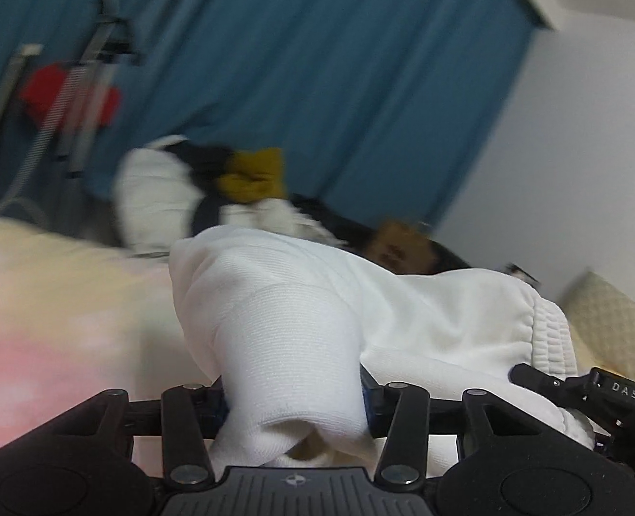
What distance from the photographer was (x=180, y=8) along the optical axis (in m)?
1.05

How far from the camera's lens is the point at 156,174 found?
1029 millimetres

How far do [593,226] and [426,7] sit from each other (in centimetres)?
130.8

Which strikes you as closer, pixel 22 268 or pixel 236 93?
pixel 22 268

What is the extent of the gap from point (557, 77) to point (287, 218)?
1859 millimetres

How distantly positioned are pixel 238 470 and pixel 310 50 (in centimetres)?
160.6

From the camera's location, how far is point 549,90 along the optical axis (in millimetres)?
1703

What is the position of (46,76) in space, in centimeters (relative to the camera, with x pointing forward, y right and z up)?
(92.1, -93.1, 66.3)

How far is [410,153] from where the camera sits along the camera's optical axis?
6.019 ft

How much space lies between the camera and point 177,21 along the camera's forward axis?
3.542ft

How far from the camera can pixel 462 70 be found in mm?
1708

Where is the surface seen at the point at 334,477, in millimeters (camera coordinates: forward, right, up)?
(59, 4, -40)

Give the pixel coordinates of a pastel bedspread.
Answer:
(3, 323)

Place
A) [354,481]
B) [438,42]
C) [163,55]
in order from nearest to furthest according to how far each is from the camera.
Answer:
[354,481] → [163,55] → [438,42]

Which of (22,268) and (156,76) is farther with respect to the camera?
(156,76)

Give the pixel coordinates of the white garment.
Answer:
[413,314]

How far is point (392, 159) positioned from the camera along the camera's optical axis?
180.6 cm

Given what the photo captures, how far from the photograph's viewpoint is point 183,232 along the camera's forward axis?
101.7cm

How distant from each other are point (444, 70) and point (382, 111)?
0.46 metres
